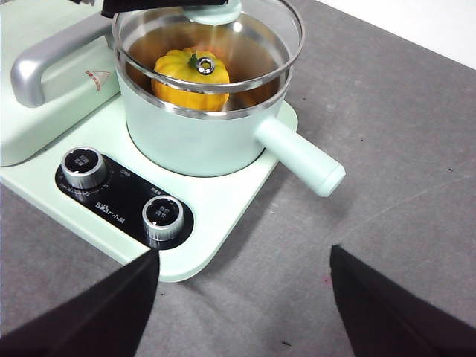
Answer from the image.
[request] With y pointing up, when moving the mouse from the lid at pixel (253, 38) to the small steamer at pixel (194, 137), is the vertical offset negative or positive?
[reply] Negative
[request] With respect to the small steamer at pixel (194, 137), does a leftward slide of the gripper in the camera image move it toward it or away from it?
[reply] Toward it
